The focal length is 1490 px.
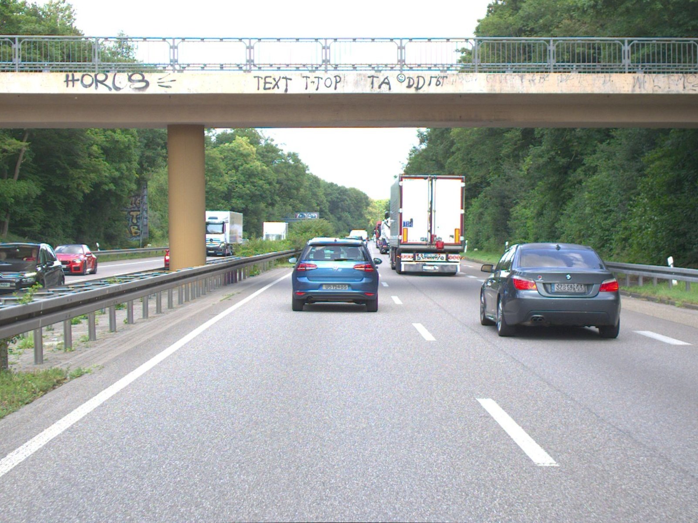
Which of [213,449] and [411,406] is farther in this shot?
[411,406]

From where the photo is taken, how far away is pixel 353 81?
1624 inches

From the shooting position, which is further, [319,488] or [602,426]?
[602,426]

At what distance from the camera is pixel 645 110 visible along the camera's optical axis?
143ft

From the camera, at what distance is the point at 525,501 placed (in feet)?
28.9

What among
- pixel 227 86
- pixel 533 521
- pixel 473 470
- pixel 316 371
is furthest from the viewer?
pixel 227 86

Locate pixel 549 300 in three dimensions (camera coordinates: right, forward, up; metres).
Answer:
(2.85, 21.21, -0.55)

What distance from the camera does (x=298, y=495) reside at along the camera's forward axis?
345 inches

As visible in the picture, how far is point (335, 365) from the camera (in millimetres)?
17565

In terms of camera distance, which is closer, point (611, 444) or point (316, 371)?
point (611, 444)

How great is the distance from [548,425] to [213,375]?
4778mm

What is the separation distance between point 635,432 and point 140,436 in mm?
3935

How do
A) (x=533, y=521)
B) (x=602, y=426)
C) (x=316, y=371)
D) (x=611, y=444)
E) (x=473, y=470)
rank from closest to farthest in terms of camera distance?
(x=533, y=521), (x=473, y=470), (x=611, y=444), (x=602, y=426), (x=316, y=371)

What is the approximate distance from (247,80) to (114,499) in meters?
33.1

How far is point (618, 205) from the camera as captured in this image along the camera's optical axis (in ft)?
208

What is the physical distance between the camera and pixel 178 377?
51.7 feet

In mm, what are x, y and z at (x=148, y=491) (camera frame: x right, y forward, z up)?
(-1181, 8823, -1352)

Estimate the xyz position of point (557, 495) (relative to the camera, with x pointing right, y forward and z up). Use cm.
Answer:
(125, 898, -139)

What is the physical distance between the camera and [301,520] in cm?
801

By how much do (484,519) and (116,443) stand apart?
3500 mm

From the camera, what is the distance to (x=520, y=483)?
936 centimetres

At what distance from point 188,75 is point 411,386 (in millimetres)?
26834

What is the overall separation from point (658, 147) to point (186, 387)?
48.4m
